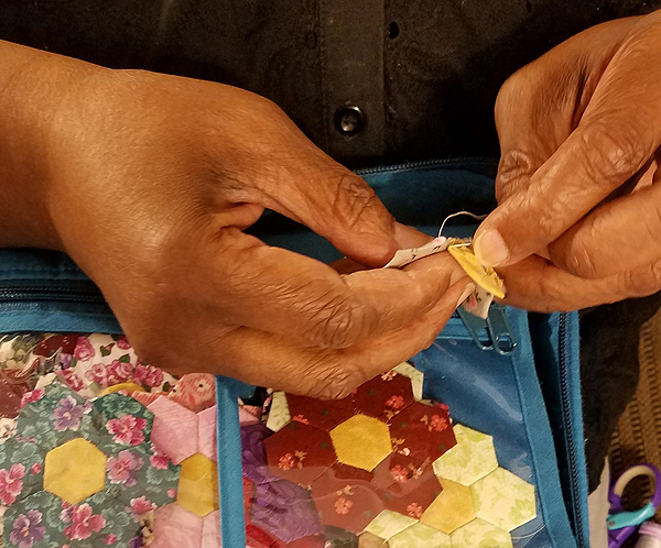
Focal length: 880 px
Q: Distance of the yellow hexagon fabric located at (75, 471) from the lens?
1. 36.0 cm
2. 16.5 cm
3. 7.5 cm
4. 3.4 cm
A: 1
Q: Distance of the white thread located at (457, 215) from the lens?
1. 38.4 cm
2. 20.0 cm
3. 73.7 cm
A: 1
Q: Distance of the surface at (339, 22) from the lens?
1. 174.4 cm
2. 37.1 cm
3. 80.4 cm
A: 2
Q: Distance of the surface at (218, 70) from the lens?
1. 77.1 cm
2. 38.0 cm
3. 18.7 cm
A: 2
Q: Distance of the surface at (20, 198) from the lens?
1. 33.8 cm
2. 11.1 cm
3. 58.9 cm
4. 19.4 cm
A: 1
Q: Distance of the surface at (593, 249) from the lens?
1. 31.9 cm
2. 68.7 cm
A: 1
